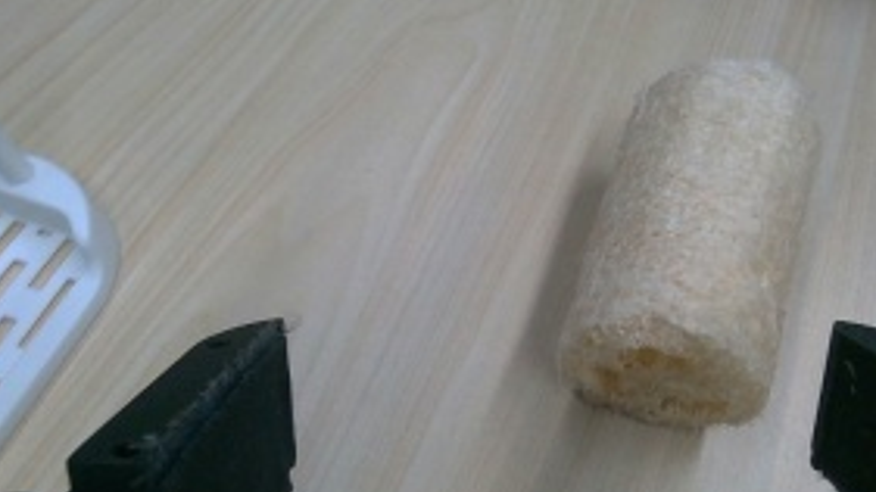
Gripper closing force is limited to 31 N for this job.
**need width of the loofah roll near x=690, y=247
Answer in inches.**
roughly 1.7 inches

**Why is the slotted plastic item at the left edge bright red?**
It isn't red; the slotted plastic item at the left edge is white.

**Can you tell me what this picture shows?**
A beige, fibrous loofah-like roll lies on a light wood-grain surface, with part of a white slotted plastic item at the left and two dark gripper fingers at the lower edges.

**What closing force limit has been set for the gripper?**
31 N

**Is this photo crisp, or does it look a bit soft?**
It looks a bit soft and grainy, without much fine detail.

**What's your best estimate of how long the loofah roll near x=690, y=247 is (inches)?**
roughly 3.5 inches

